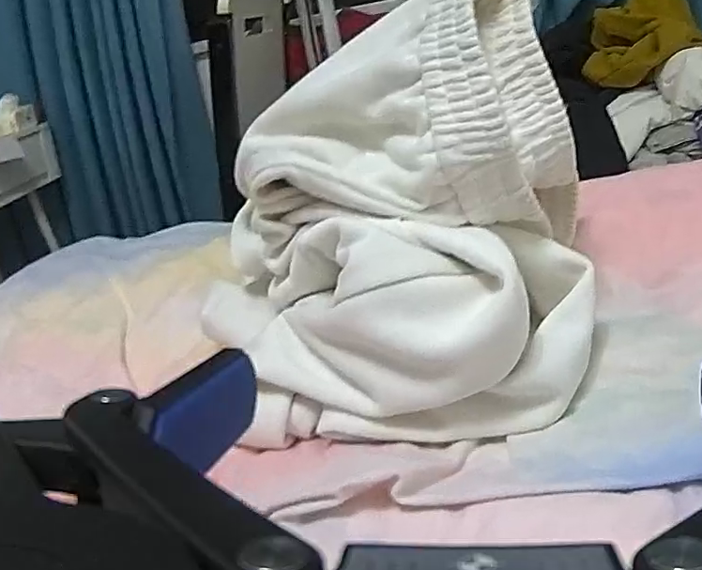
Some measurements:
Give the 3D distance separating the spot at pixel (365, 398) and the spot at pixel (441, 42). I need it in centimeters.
19
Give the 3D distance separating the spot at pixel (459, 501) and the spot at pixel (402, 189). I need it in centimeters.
16
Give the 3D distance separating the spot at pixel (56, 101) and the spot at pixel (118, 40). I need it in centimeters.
29
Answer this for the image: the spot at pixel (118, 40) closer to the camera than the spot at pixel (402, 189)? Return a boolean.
False
